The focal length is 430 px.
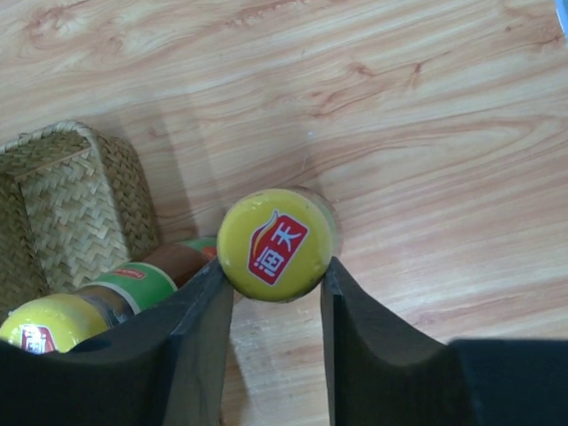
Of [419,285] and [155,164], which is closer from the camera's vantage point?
[419,285]

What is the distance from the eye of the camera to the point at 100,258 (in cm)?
33.0

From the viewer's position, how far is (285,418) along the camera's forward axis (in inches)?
12.24

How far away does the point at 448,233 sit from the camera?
297mm

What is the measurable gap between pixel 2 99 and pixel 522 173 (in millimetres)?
395

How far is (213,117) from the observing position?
319 mm

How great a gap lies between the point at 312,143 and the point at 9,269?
228mm

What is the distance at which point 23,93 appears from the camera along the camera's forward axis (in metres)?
0.340

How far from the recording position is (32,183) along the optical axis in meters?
0.336

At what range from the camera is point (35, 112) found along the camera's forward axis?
339 millimetres

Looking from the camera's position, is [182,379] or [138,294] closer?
[182,379]

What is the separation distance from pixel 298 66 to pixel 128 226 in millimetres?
162

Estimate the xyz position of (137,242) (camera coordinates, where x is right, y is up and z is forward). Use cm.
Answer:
(-9.4, -1.9, 28.0)

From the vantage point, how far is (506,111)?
29.2cm

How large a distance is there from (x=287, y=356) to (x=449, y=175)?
17.2cm

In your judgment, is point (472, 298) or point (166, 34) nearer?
point (472, 298)

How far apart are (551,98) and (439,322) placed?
172 millimetres

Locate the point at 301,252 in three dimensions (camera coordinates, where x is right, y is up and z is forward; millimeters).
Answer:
(5, -11, 123)

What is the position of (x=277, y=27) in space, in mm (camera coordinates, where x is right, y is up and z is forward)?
(-4, 136, 313)

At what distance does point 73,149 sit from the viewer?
0.326 meters

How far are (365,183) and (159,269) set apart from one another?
6.49 inches

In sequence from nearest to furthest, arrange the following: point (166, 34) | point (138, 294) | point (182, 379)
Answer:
1. point (182, 379)
2. point (138, 294)
3. point (166, 34)

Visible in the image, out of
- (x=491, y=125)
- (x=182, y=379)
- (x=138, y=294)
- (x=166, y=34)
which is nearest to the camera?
(x=182, y=379)
